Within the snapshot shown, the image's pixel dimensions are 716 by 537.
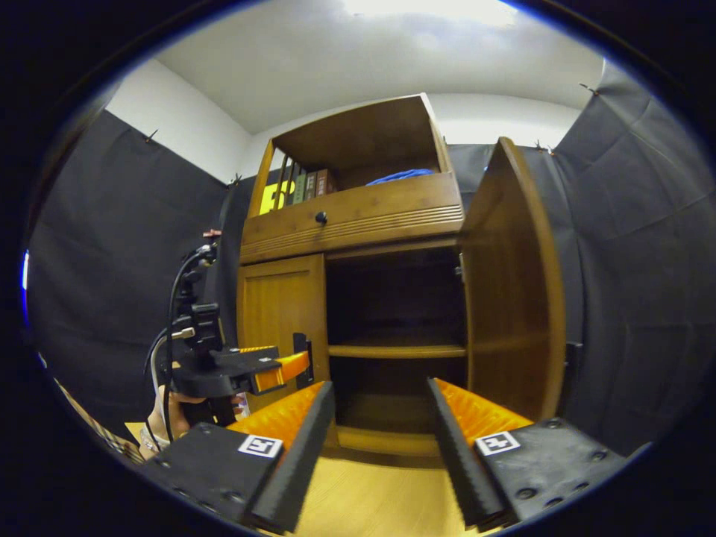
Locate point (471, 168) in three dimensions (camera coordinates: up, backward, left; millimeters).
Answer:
(560, -979, -544)

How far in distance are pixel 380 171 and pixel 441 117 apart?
0.843 metres

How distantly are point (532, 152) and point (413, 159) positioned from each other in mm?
728

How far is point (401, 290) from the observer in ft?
2.468

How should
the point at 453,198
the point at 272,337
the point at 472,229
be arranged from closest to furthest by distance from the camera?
the point at 472,229
the point at 453,198
the point at 272,337

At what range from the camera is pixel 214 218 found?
1.243m

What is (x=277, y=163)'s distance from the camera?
142.5cm

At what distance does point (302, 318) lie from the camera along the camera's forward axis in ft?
1.616

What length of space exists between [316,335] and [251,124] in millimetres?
2653

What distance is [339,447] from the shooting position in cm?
41.6

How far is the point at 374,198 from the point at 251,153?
2.210 m

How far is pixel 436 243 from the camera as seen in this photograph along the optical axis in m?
0.421

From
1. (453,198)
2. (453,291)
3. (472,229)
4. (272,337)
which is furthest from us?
(453,291)

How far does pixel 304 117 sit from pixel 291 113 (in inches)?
6.07

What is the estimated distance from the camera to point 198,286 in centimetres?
109.0

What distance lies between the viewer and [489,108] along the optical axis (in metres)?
1.125

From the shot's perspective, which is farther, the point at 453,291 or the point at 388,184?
the point at 453,291

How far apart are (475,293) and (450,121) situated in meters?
1.455

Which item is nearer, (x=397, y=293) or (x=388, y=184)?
(x=388, y=184)

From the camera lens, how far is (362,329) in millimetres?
770

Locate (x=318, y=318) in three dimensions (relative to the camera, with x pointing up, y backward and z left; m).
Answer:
(-0.115, -0.477, 0.083)

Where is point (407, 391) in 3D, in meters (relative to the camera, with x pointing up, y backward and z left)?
(-0.462, -0.683, -0.157)

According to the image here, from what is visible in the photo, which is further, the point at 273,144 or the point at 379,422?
the point at 273,144
